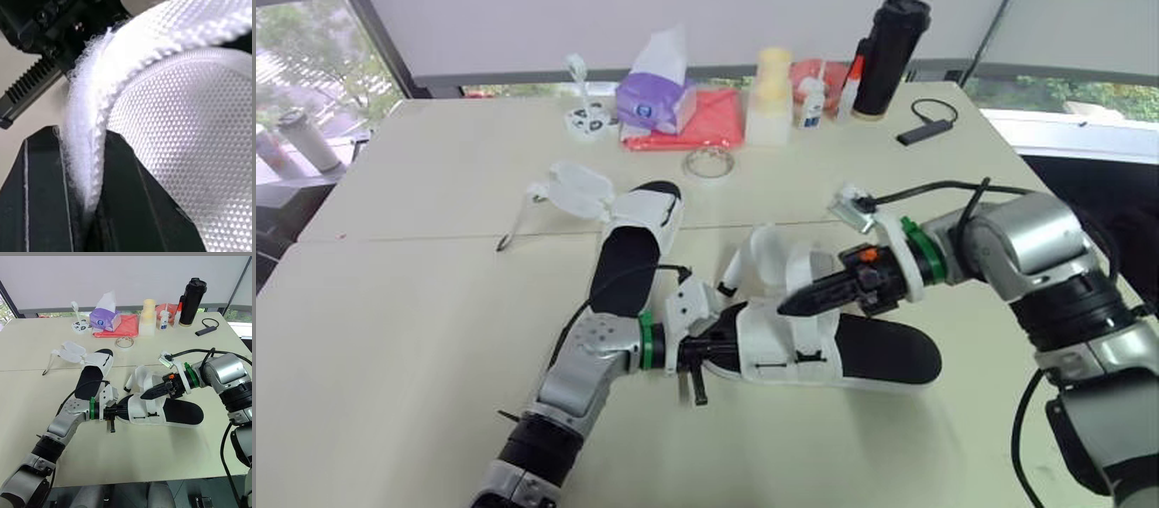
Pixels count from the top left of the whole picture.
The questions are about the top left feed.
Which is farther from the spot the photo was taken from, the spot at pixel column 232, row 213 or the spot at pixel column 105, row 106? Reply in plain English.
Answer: Measured from the camera, the farther of the spot at pixel column 232, row 213 and the spot at pixel column 105, row 106 is the spot at pixel column 232, row 213.
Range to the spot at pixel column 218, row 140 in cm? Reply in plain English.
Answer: Seen from the camera, the spot at pixel column 218, row 140 lies at a depth of 14.0 centimetres.
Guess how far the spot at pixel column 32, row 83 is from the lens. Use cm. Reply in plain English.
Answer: The z-distance from the camera to the spot at pixel column 32, row 83 is 20.1 centimetres.
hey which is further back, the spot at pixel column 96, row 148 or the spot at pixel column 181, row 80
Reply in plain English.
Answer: Of the spot at pixel column 96, row 148 and the spot at pixel column 181, row 80, the more remote from the camera is the spot at pixel column 181, row 80.
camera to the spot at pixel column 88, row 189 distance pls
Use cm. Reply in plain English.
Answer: Measured from the camera, the spot at pixel column 88, row 189 is 7.1 centimetres away.
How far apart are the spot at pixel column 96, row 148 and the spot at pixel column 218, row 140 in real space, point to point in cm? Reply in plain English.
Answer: The spot at pixel column 96, row 148 and the spot at pixel column 218, row 140 are 7.4 centimetres apart.
